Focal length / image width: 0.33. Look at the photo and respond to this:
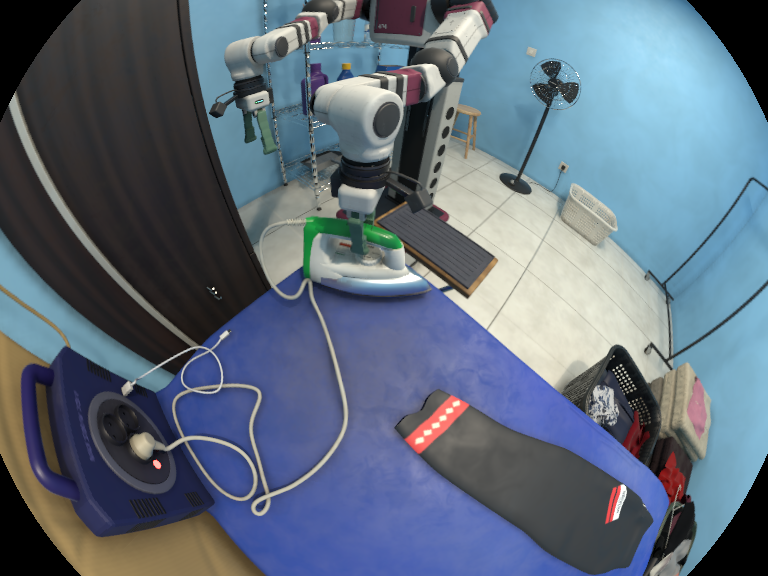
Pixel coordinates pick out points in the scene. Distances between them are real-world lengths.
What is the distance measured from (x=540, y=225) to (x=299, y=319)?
6.047 feet

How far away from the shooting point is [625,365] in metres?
0.689

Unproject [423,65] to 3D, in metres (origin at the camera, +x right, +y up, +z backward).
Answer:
(0.062, 0.350, -0.284)

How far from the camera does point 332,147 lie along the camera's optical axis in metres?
1.697

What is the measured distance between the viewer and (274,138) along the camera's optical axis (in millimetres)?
1294

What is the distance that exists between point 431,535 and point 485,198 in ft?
6.280

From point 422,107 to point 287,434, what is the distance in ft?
3.323

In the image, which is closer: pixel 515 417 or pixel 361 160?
pixel 361 160

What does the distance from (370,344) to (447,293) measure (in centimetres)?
82.8

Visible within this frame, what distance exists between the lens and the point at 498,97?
67.89 inches

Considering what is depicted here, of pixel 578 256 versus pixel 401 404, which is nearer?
pixel 401 404

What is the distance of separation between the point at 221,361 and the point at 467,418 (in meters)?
0.441

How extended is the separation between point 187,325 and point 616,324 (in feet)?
7.156

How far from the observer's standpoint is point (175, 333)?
500mm

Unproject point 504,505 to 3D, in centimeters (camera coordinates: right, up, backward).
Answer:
(19.7, -35.6, -26.9)

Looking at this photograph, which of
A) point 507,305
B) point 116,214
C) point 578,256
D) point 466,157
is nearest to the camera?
point 116,214

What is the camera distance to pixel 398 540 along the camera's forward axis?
0.244 meters

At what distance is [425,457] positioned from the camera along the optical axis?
0.322 m

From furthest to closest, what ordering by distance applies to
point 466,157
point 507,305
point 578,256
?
point 466,157, point 578,256, point 507,305

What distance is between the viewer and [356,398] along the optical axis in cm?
37.6

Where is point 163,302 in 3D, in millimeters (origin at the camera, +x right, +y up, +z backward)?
(-524, -34, -437)

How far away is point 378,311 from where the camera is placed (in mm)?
469

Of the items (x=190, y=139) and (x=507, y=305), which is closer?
(x=190, y=139)
